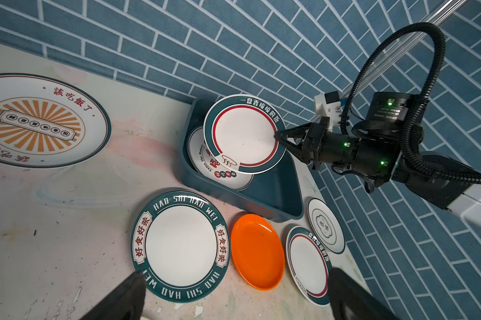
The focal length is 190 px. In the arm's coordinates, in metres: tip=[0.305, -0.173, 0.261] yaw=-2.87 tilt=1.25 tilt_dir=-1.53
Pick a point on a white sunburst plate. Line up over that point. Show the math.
White sunburst plate: at (44, 127)
Going straight down, the gripper lands at: (126, 319)
Gap right in the picture ≈ -0.208 m
Gap up in the picture ≈ 0.231 m
Picture right, in the arm's axes = (cos(yaw), sin(yaw)) = (cos(-2.87), sin(-2.87)) = (-0.963, -0.268)
Picture up, in the arm's axes = (-sin(yaw), cos(yaw)) = (0.268, -0.963)
Move = gap right · picture right + gap up · picture up = -0.208 · (-0.963, -0.268) + 0.231 · (0.268, -0.963) = (0.262, -0.167) m
New position = tip + move = (0.305, -0.173) + (0.262, -0.167) = (0.567, -0.340) m
Length of the move = √(0.262² + (-0.167)²) = 0.311 m
Lined up before the move (within 0.02 m)? 0.311 ≥ 0.02, so no
